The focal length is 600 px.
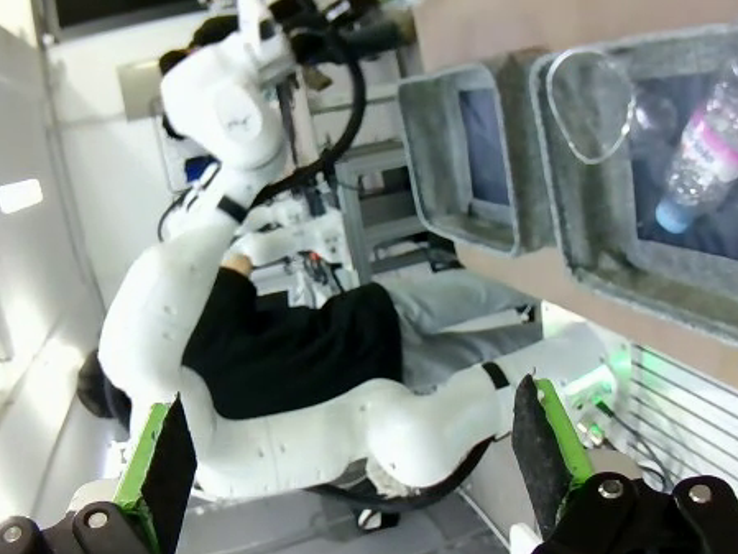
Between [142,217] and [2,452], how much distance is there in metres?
3.855

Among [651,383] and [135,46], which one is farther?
[135,46]

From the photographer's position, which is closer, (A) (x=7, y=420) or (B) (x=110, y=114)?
(A) (x=7, y=420)

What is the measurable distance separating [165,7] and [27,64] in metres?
1.670

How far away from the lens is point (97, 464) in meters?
4.521

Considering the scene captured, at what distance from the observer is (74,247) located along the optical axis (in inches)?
227.61

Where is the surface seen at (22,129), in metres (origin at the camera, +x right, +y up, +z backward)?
(-3.056, 1.285, -4.598)

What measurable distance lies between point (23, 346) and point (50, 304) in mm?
934

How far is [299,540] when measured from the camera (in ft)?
13.586

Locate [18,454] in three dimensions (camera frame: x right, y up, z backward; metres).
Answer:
(-1.983, -1.047, -2.946)

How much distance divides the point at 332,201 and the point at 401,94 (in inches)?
59.70

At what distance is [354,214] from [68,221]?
4665 mm

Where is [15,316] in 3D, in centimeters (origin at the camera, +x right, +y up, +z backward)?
(-236.3, -29.2, -356.5)

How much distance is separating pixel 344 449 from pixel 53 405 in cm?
384.4

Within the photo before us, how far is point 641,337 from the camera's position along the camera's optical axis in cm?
60.2

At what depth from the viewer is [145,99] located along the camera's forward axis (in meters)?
6.011

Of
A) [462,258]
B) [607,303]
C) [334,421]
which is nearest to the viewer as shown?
[607,303]

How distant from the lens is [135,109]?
599.6cm

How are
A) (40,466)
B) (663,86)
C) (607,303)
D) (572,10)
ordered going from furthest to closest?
1. (40,466)
2. (607,303)
3. (572,10)
4. (663,86)

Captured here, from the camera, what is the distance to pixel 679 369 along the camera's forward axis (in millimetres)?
735

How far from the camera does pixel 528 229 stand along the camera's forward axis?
64.4cm

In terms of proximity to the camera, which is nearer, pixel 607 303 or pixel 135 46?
pixel 607 303

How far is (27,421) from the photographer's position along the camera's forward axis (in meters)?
3.233
